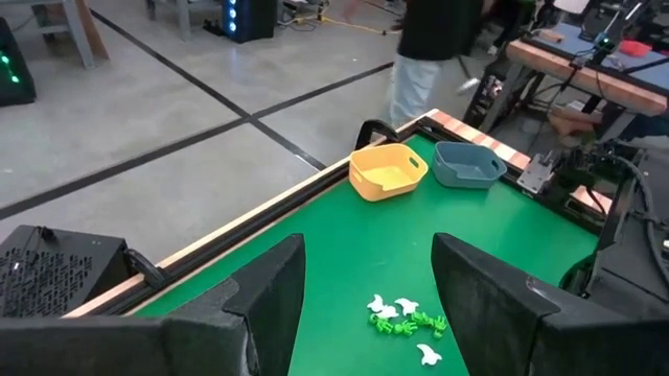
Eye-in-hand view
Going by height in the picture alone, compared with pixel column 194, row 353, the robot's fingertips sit higher.
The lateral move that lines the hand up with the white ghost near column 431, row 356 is 12.0 cm right.
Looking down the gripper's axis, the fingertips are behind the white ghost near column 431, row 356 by 27.1 cm.
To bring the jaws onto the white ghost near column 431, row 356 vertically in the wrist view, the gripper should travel 32.5 cm down.
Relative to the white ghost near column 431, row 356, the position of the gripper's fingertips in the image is higher.
